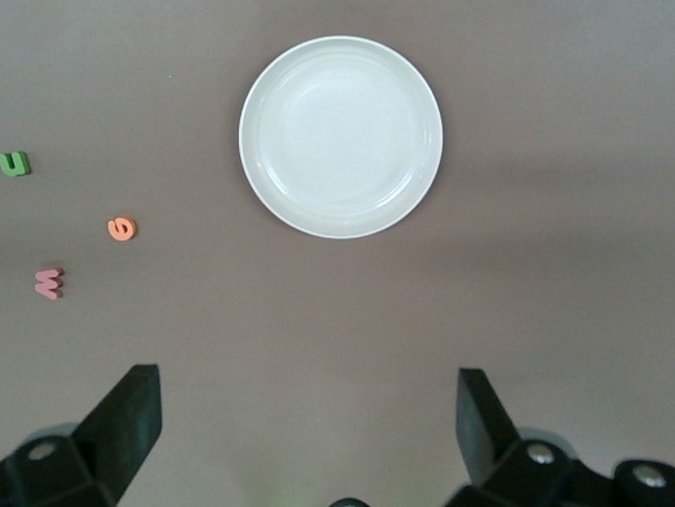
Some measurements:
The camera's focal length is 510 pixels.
<question>Quick check: width of the plate at pixel 341,122? Reply in plain English.</question>
<answer>The estimated width of the plate at pixel 341,122 is 7.8in.</answer>
<question>How far from the camera would you say the plate at pixel 341,122 is? Reply in plain English.</question>
<answer>The plate at pixel 341,122 has a depth from the camera of 20.0in.</answer>
